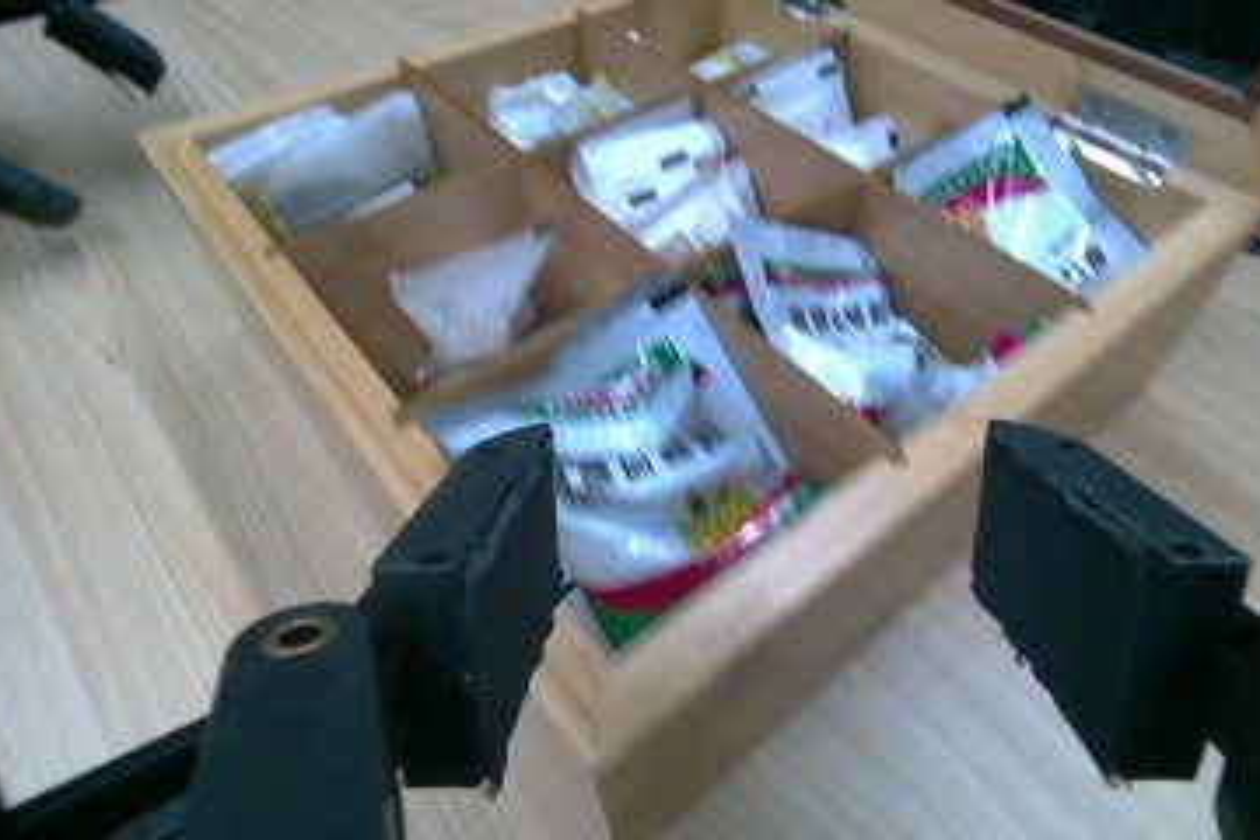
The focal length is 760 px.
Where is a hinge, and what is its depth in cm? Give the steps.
Pixel: (1128, 138)
Endpoints: (1067, 115), (1180, 160)
Span in pixels = sqrt((1180 - 1067)^2 + (160 - 115)^2) = 122 px
Actual span: about 3.6 cm
Depth = focal length * actual span / span in pixels = 760 * 3.6 / 122 = 22.4 cm
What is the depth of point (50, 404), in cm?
25.0
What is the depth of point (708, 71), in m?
0.307
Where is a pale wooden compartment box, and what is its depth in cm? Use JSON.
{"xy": [663, 708], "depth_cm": 11.8}
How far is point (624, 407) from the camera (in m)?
0.166
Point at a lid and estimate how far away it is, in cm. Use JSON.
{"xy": [1219, 89], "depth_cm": 21.4}
